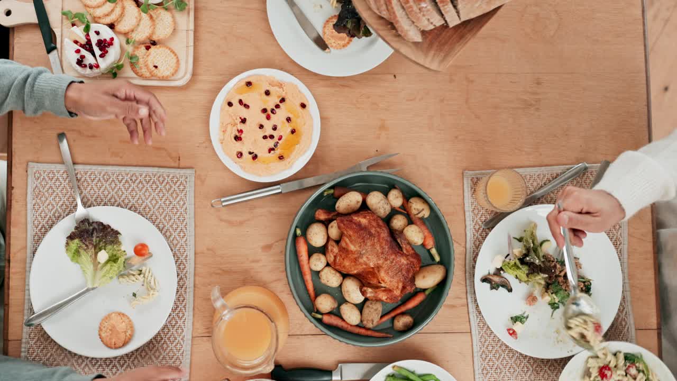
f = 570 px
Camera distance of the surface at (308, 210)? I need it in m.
About 1.022 m.
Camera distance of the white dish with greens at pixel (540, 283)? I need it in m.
About 1.031 m.
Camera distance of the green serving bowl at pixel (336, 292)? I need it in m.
About 1.044 m.
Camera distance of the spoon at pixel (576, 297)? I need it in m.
About 0.976 m.
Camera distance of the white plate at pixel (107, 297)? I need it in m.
About 1.008 m.
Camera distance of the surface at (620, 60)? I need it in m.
About 1.084 m.
